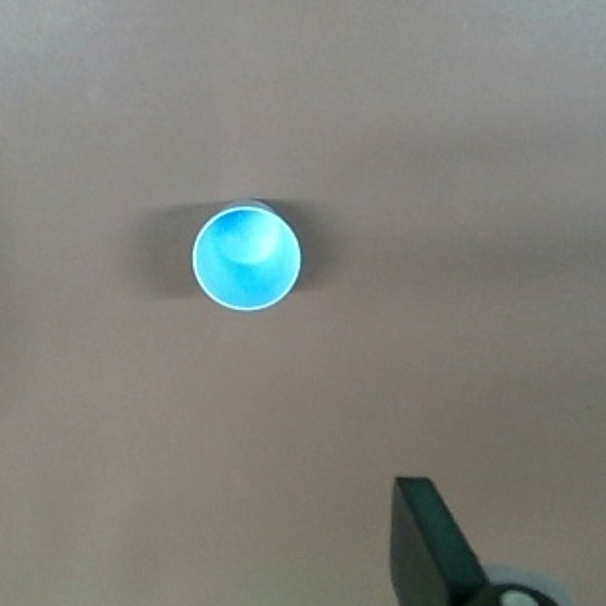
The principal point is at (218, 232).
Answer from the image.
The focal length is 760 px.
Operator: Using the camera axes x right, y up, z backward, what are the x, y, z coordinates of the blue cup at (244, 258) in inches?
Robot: (0.8, -0.8, -24.4)
